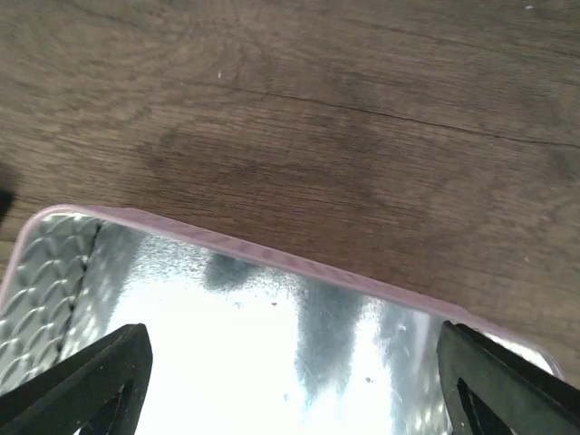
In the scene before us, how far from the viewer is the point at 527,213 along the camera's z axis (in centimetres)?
15.9

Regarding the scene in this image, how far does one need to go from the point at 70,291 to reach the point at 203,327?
0.178 ft

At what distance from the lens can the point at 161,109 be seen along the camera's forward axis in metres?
0.153

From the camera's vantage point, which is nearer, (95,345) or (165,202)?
(95,345)

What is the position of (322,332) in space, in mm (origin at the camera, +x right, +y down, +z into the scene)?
(14, 49, 151)

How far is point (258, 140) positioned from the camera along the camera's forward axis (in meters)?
0.155

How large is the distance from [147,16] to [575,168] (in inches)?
8.04

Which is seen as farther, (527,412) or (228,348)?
(228,348)

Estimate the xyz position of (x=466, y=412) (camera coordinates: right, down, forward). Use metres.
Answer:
(0.042, 0.046, 0.083)

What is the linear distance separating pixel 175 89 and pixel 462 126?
12.9 centimetres

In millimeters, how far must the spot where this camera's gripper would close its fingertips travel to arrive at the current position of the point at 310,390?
68

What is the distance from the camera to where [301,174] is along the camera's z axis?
15.5cm

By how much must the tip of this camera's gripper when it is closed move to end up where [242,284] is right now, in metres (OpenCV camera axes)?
(-0.021, -0.006, 0.054)

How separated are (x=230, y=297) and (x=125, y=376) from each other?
0.219ft

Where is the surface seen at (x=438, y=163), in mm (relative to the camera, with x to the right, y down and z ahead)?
(67, -24, 158)

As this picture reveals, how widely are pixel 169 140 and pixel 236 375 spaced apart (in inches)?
4.14

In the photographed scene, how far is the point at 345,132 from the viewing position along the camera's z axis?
15.6cm

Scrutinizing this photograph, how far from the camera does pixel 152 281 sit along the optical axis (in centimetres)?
14.8

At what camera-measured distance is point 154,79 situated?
0.153 meters

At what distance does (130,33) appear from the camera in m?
0.153

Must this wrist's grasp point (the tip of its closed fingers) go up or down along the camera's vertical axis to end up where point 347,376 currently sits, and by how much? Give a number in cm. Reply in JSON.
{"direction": "down", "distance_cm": 3.4}

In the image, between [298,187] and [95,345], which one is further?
[298,187]

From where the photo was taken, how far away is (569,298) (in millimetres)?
159

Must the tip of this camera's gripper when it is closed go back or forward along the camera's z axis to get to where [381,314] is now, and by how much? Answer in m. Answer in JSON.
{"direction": "forward", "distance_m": 0.056}
